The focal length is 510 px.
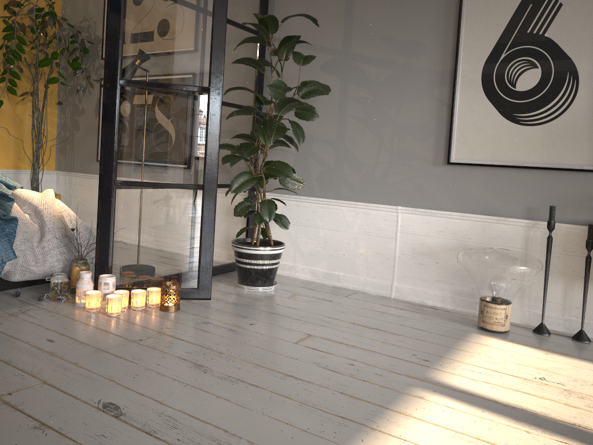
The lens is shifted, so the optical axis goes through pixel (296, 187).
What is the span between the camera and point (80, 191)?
17.0 ft

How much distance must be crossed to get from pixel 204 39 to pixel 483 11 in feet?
5.39

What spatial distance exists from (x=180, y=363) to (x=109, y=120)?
4.64 ft

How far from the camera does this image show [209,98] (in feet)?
9.50

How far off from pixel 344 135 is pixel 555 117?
1.32 m

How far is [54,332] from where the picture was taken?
2.31 meters

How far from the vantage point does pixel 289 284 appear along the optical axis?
3.53 metres

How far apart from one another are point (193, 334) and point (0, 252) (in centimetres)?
117

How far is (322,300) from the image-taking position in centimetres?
317

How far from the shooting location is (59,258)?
2.98 metres

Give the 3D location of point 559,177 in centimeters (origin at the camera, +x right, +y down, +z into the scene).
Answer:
(145, -6, 284)

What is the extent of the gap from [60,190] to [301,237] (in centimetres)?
301

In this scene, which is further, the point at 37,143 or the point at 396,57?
the point at 37,143

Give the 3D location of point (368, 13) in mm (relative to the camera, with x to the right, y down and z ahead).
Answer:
(487, -1177, 3459)

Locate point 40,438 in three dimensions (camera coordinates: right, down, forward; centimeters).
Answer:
(-73, 72, 146)

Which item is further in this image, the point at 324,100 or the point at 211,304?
the point at 324,100

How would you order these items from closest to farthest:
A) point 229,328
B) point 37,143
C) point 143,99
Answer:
point 229,328, point 143,99, point 37,143

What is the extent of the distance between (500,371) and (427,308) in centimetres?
95

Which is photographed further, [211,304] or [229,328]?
[211,304]

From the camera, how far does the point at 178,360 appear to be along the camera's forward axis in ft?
6.83

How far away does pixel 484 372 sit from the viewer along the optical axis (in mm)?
2161

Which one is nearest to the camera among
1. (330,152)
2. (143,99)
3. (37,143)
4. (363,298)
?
(143,99)

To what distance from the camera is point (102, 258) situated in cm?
283
